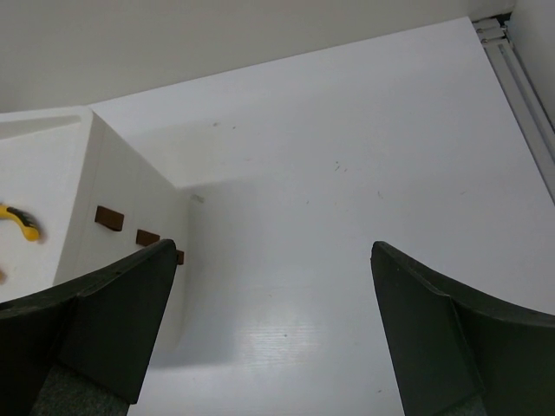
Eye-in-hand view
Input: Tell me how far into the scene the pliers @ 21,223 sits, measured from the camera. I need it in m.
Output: 0.351 m
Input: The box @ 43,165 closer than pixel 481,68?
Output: Yes
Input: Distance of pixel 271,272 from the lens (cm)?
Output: 53.2 cm
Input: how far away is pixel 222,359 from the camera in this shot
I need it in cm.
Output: 49.4 cm
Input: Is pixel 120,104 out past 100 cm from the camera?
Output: No
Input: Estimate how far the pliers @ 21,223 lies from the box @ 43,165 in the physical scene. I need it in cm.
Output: 8.2 cm
